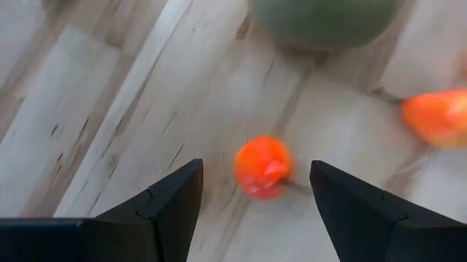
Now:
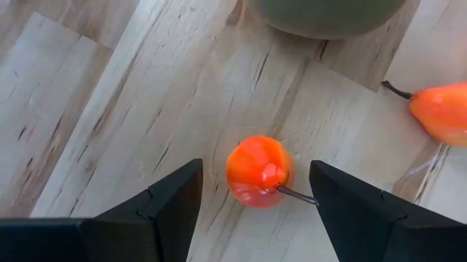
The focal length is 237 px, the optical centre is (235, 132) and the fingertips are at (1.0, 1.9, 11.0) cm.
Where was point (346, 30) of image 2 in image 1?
[341, 42]
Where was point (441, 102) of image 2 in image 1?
[429, 108]
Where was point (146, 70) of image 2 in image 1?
[164, 76]
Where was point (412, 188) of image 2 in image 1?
[403, 185]
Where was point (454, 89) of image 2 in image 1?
[440, 96]
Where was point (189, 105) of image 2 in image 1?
[202, 108]
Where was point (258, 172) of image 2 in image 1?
[263, 168]
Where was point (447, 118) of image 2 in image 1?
[434, 122]
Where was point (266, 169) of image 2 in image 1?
[271, 166]
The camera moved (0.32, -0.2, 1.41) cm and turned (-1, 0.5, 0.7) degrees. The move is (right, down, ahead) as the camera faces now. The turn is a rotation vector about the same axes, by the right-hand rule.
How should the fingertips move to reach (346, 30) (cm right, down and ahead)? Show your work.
Same point in image 1: (341, 42)
Lens distortion: small
Without the rotation = (341, 42) rotated by (1, -0.5, -0.7) degrees = (338, 36)
Shift in x = 338 - 346 = -8 px, too small to triangulate
Depth by eye: about 10.0 cm
Right of the camera = (x - centre x) * depth / focal length = (346 - 235) * 10.0 / 237 = 4.7 cm
Down from the camera = (y - centre y) * depth / focal length = (30 - 132) * 10.0 / 237 = -4.3 cm
Offset = (right, down, depth) - fingertips = (4.7, -4.3, 10.0) - (1.0, 1.9, 11.0) = (3.7, -6.2, -1.0) cm
Between the fingers? no
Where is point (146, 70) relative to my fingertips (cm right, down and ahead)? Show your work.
Same point in image 1: (164, 76)
Lens distortion: small
Without the rotation = (164, 76) rotated by (1, -0.5, -0.7) degrees = (161, 72)
Shift in x = 161 - 146 = 15 px
Pixels from centre = 161 - 235 = -74 px
Depth = (focal length * move right - pixels from centre * move ahead) / shift = (237 * 0.32 - (-74) * 1.41) / 15 = (75.84 - (-104.34)) / 15 = 180.18 / 15 = 12.0 cm
Right of the camera = (x - centre x) * depth / focal length = (146 - 235) * 12.0 / 237 = -4.5 cm
Down from the camera = (y - centre y) * depth / focal length = (70 - 132) * 12.0 / 237 = -3.1 cm
Offset = (right, down, depth) - fingertips = (-4.5, -3.1, 12.0) - (1.0, 1.9, 11.0) = (-5.5, -5.0, 1.0) cm
Between the fingers? no
